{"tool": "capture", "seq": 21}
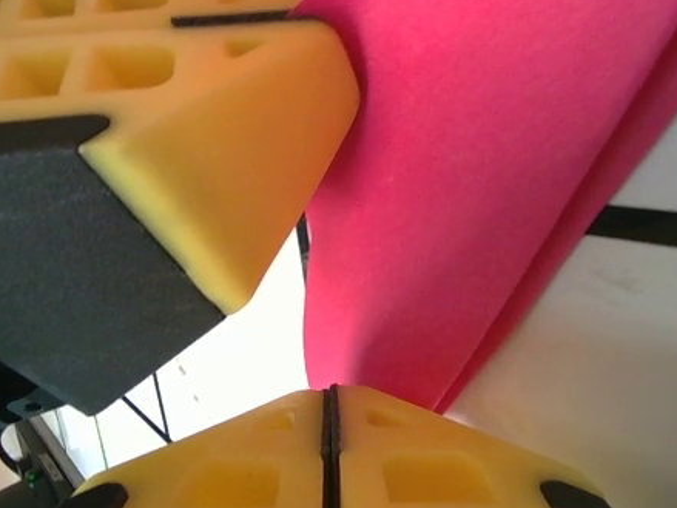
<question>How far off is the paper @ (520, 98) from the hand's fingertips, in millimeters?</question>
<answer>55 mm</answer>
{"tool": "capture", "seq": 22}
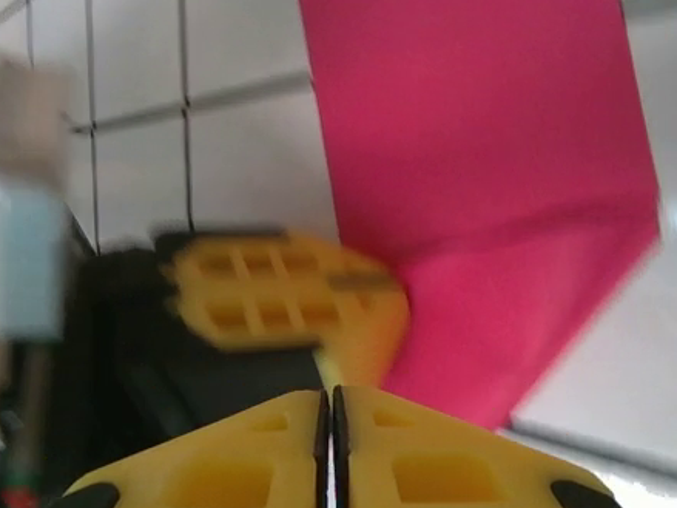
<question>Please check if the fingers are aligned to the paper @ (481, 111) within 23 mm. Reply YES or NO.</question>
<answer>NO</answer>
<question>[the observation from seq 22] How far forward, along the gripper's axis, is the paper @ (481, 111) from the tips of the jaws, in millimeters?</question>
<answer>84 mm</answer>
